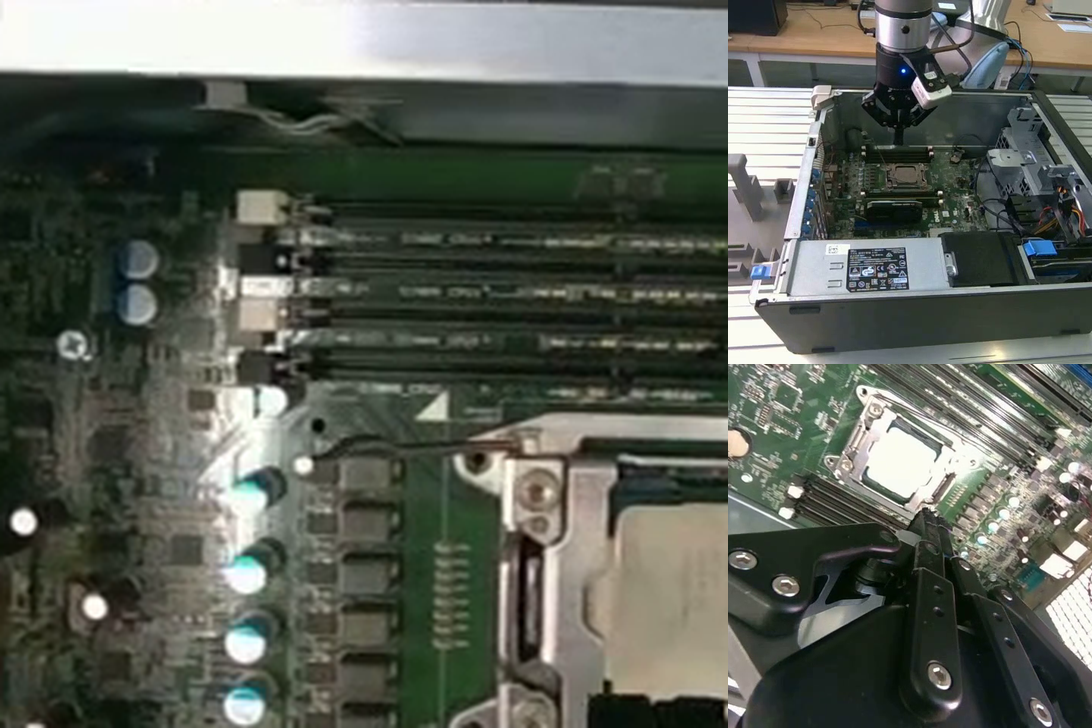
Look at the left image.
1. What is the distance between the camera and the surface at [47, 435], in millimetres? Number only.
266
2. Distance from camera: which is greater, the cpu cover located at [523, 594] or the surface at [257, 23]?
cpu cover located at [523, 594]
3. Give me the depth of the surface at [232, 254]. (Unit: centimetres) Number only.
25.4
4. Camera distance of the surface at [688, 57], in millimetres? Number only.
98
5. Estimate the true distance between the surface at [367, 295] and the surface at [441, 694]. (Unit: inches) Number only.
3.2
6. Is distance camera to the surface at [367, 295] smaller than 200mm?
No.
